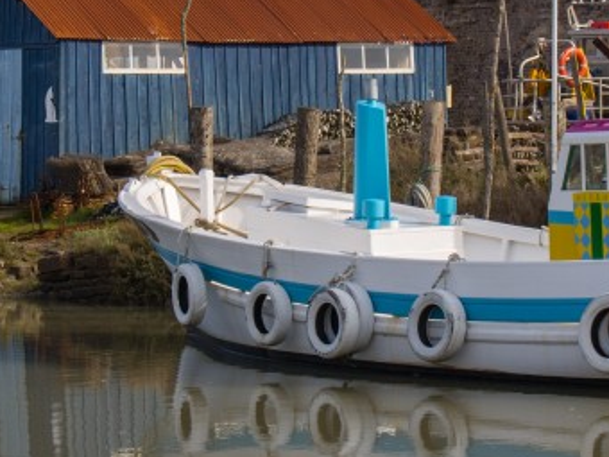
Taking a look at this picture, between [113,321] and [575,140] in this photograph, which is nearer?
[575,140]

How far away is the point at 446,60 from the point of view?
1443 inches

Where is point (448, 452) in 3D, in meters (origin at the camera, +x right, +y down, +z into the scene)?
(1.03, 1.59, 14.68)

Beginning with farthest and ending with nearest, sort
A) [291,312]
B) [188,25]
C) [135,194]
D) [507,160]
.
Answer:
[188,25] > [507,160] > [135,194] > [291,312]

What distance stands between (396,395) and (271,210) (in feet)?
15.2

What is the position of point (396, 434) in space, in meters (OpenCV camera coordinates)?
(0.69, 1.55, 15.53)

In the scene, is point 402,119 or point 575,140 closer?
point 575,140

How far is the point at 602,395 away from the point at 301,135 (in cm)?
917

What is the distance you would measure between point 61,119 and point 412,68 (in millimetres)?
6522

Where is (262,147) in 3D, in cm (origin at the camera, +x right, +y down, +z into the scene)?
(-62, -119, 3038)

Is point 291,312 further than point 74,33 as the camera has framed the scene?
No

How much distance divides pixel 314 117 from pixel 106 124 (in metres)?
6.63

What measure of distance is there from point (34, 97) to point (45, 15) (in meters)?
1.24

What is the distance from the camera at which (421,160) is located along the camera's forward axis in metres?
25.6

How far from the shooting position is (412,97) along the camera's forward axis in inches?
1338

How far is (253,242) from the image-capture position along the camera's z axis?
19.6 meters

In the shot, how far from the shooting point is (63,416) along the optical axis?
16.8m

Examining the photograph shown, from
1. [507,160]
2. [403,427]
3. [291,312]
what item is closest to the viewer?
[403,427]

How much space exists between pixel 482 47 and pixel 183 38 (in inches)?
481

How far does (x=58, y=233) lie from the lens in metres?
27.6

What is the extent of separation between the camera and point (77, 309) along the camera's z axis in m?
25.0

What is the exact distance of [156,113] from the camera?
103 ft

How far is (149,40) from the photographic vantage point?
31.1m
